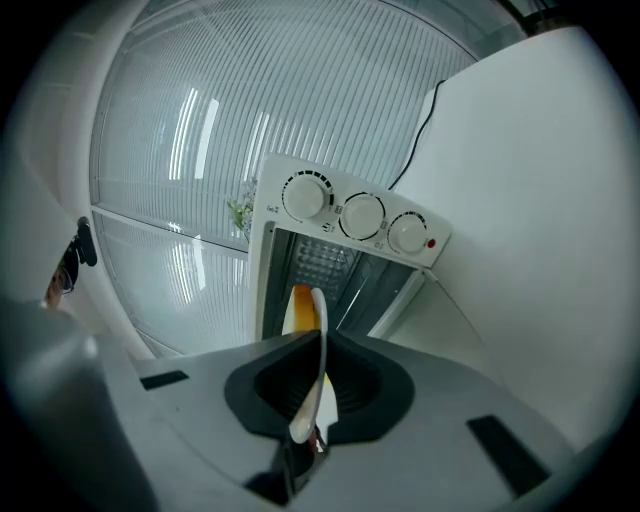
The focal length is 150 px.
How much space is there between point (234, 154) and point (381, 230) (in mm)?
476

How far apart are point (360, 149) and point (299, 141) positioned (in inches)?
7.07

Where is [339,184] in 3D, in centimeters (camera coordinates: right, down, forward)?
(1.9, -7.6, 15.2)

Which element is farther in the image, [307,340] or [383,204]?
[383,204]

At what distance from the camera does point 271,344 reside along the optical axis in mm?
75

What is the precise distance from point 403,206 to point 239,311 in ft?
2.487

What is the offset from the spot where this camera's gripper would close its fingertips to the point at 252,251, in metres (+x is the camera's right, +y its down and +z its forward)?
(-0.086, -0.058, 0.085)

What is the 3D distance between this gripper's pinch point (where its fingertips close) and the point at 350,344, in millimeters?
36

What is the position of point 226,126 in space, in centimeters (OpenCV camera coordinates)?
(-28.9, -39.1, 33.0)

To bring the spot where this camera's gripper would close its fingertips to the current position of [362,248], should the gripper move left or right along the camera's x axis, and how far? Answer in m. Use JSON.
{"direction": "right", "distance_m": 0.060}

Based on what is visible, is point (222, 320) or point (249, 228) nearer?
point (249, 228)

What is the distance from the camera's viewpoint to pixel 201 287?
1.896 feet

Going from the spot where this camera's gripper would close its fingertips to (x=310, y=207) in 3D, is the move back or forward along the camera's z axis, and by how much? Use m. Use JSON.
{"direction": "forward", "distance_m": 0.042}

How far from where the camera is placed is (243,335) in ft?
2.401

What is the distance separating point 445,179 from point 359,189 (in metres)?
0.218

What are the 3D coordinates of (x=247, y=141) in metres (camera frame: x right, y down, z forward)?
(-0.220, -0.336, 0.358)

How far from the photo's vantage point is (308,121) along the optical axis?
0.348 meters

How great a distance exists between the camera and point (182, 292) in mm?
593

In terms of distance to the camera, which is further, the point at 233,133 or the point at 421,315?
the point at 233,133

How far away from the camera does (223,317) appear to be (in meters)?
0.665

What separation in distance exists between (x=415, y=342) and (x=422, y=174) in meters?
0.354

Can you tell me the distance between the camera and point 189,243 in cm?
47.7

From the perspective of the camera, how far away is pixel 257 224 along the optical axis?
0.173m

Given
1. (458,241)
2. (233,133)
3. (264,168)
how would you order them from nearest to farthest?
(264,168)
(458,241)
(233,133)

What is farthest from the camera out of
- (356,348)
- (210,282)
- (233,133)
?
(210,282)

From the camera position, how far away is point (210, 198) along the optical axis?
0.420 meters

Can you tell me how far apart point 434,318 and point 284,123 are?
564mm
